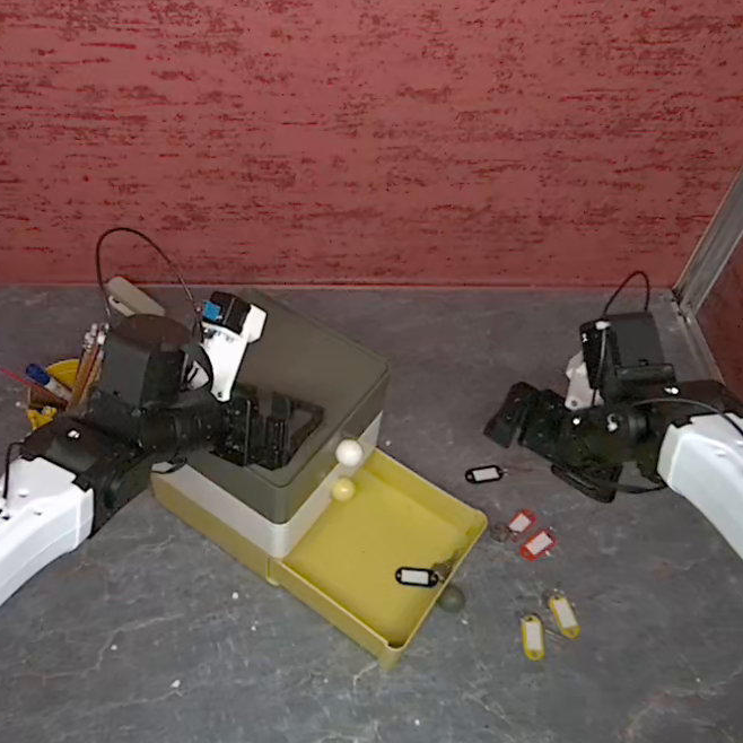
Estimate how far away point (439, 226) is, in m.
1.19
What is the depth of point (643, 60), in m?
0.98
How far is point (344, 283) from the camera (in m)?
1.26
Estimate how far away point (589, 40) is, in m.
0.96
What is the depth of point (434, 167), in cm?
110.1
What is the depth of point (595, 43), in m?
0.96
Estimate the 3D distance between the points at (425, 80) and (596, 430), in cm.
50.0
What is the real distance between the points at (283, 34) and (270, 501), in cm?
54.0
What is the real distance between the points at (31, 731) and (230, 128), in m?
0.74
